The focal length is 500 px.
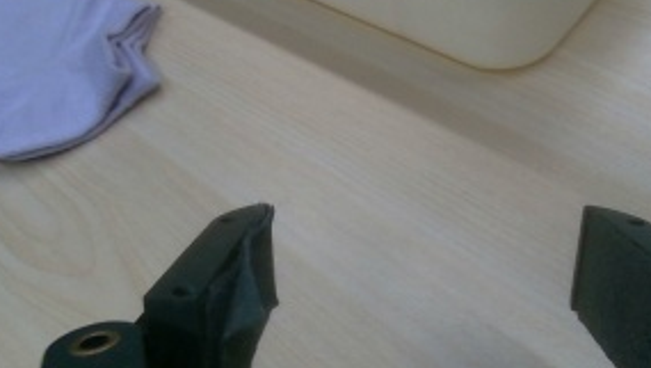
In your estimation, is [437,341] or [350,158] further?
[350,158]

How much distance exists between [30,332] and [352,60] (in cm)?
14.9

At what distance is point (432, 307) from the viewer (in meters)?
0.139

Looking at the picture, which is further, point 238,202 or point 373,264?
point 238,202

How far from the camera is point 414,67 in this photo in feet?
0.649

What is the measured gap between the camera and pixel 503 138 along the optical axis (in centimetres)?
16.8

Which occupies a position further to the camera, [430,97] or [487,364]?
[430,97]

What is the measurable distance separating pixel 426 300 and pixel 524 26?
96 mm

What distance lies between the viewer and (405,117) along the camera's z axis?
0.601 ft

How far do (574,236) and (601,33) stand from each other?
95 mm

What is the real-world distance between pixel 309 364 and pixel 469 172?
0.261 ft

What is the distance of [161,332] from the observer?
6.7cm

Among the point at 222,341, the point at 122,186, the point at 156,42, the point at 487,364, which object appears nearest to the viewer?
the point at 222,341

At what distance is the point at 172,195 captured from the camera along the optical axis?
185mm

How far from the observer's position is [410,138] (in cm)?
17.7

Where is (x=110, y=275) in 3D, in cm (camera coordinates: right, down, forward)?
(-7.0, 3.0, 17.0)

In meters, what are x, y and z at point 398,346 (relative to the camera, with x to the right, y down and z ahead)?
(0.020, 0.045, 0.135)

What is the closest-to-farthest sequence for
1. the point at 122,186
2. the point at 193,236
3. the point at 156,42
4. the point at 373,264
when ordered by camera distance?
the point at 373,264, the point at 193,236, the point at 122,186, the point at 156,42

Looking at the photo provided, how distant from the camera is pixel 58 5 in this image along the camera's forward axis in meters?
0.275

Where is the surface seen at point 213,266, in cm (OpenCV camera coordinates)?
(-1.6, 1.2, 7.4)

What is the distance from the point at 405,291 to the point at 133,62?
159 millimetres

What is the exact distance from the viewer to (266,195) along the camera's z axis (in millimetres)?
176

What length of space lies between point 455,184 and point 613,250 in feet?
0.266
